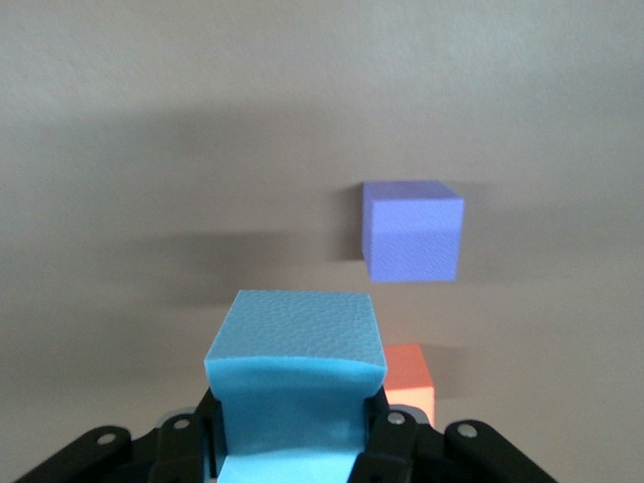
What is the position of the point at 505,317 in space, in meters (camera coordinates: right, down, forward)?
(0.167, 0.069, 0.358)

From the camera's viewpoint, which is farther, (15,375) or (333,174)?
(15,375)

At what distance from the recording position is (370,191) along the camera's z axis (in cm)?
27.7

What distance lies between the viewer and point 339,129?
0.292 metres

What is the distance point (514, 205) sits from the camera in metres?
0.317

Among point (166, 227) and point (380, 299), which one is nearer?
point (166, 227)

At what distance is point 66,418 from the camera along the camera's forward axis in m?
0.398

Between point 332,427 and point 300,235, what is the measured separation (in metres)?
0.207

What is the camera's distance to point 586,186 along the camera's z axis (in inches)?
12.25

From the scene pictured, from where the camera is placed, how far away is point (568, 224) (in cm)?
32.4

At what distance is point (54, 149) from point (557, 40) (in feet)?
1.238

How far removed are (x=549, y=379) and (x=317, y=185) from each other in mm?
305

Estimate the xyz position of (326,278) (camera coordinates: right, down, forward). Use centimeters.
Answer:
(0.2, 3.1, 34.0)

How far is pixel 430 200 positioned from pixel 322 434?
0.556ft

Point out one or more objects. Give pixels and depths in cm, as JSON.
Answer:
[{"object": "blue block", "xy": [295, 378], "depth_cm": 12.7}]

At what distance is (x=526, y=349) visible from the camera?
372 millimetres

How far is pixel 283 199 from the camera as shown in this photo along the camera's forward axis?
12.29 inches

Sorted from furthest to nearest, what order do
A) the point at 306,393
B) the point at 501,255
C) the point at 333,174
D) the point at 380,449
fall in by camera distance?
the point at 501,255, the point at 333,174, the point at 306,393, the point at 380,449
